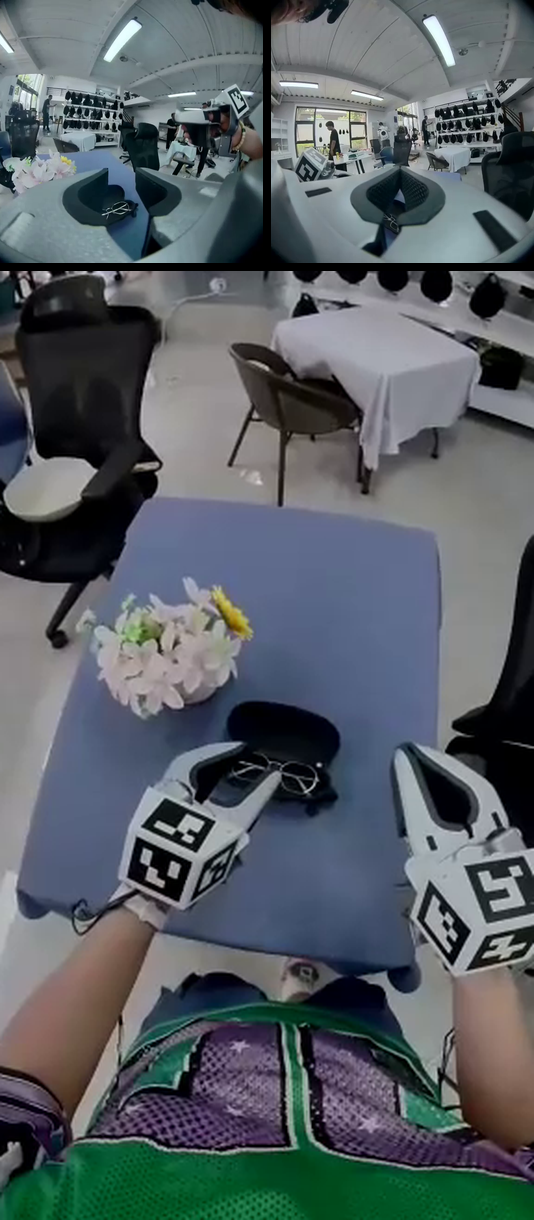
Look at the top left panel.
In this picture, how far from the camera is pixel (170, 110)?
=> 5.03 m.
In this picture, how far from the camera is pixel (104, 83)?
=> 2.84 m.
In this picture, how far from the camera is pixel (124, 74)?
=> 2.60 m.
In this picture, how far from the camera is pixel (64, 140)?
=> 1.37 m.
